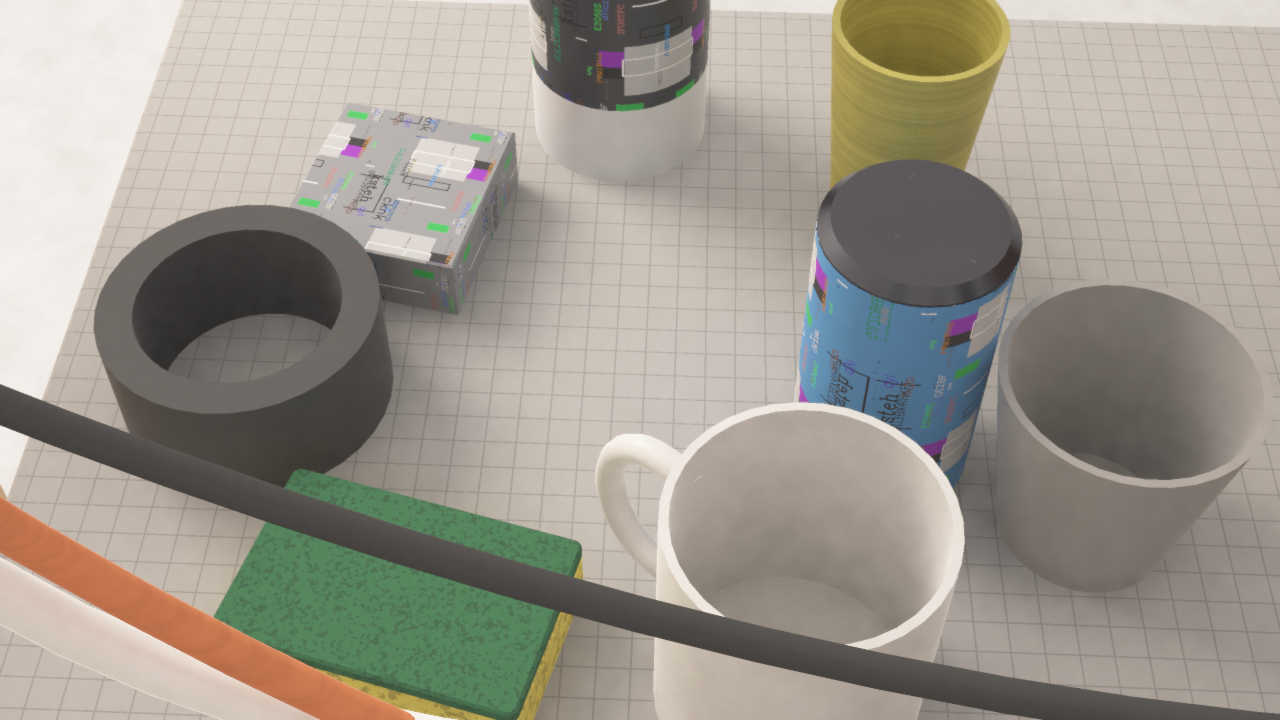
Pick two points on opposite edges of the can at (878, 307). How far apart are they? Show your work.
True size ≈ 6.4 cm
Endpoints: (808, 288), (997, 339)
Size in the image = √((997 - 808)² + (339 - 288)²) = 196 px
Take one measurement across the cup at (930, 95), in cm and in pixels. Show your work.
True size ≈ 5.9 cm
Endpoints: (831, 95), (990, 95)
Size in the image = 990 - 831 = 159 px
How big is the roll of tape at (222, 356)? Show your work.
True size ≈ 10.0 cm
Endpoints: (114, 394), (381, 301)
Size in the image = √((381 - 114)² + (394 - 301)²) = 283 px
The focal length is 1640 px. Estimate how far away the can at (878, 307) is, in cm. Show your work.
Distance = focal length × true size / size in the image = 1640 × 6.4 / 196 = 53.6 cm
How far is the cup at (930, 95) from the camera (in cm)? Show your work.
Distance = focal length × true size / size in the image = 1640 × 5.9 / 159 = 60.9 cm
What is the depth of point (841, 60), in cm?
60.5
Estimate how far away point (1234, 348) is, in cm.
55.0
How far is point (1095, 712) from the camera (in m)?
0.24
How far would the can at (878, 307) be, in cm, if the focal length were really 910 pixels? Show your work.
Distance = focal length × true size / size in the image = 910 × 6.4 / 196 = 29.7 cm
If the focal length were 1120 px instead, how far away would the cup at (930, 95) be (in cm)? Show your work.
Distance = focal length × true size / size in the image = 1120 × 5.9 / 159 = 41.6 cm
